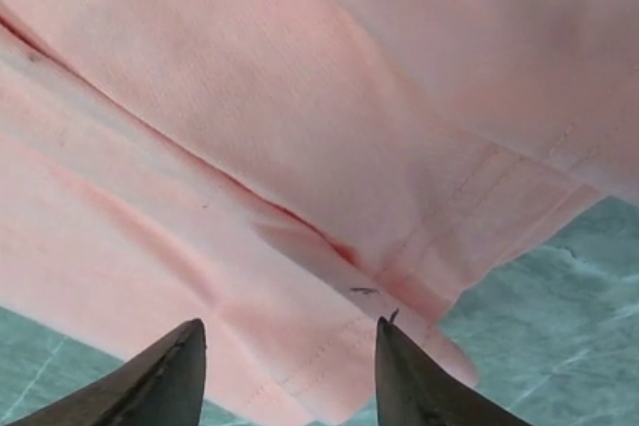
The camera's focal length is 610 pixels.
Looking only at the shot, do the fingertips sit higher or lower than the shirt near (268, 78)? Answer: The fingertips are lower in the shot.
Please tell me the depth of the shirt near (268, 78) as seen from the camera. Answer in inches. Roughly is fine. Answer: That's 6 in.
